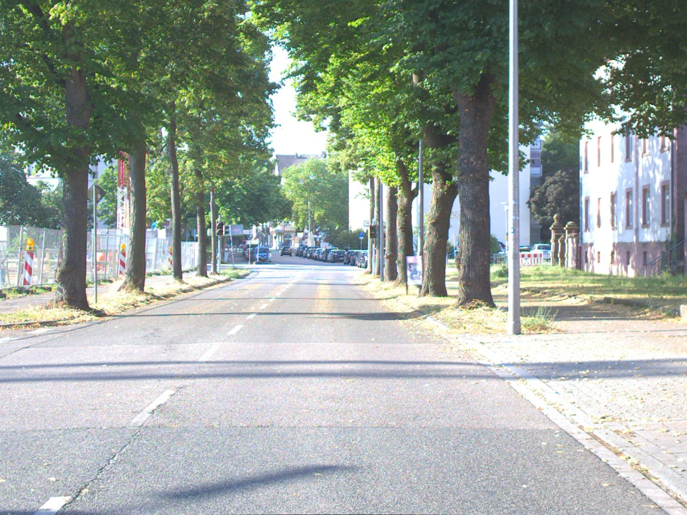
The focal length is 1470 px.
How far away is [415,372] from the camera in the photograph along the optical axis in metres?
15.5

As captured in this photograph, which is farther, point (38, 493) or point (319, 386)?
point (319, 386)

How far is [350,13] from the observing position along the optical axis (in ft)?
145

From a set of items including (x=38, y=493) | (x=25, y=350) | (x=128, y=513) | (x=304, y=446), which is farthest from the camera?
(x=25, y=350)

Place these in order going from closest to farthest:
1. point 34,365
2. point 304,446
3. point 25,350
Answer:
point 304,446, point 34,365, point 25,350

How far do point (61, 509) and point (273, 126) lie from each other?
51404 millimetres

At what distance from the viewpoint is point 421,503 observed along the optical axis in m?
8.08

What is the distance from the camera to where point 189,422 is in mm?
11319

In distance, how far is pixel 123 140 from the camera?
32.3 meters

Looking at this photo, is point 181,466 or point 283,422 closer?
point 181,466

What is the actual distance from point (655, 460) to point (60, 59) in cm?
2532

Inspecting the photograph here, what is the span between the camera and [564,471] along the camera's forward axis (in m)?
9.14

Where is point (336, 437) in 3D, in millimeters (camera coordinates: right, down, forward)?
(-50, 1287, 10579)

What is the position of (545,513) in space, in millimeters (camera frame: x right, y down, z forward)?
(1078, 1352, 7843)

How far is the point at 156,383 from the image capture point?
14621 millimetres

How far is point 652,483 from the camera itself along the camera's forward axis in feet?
28.7

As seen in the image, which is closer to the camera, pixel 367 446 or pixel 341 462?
pixel 341 462

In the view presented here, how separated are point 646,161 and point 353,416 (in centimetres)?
6218

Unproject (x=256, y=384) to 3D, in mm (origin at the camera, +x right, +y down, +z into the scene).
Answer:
(-862, 1247, 14537)

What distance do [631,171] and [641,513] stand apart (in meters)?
68.9

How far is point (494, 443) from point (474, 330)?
42.9 feet

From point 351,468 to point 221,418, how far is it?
2.53 metres

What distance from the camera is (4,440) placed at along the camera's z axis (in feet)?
35.0
